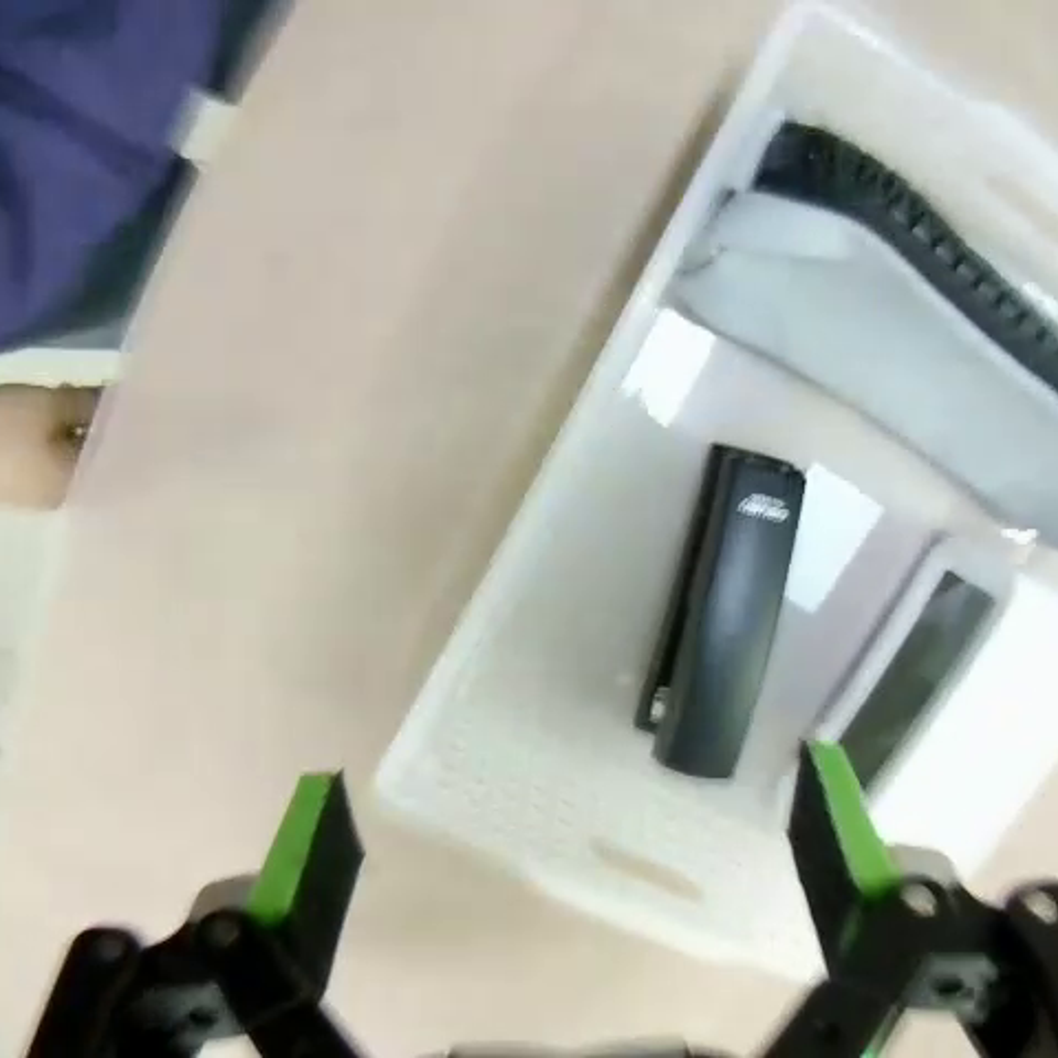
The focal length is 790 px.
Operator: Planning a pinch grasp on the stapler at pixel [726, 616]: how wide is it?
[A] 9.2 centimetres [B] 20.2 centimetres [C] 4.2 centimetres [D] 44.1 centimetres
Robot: C
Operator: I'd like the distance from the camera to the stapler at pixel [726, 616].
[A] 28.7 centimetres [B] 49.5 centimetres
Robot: A
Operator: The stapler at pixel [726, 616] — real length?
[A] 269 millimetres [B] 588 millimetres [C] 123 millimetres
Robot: C
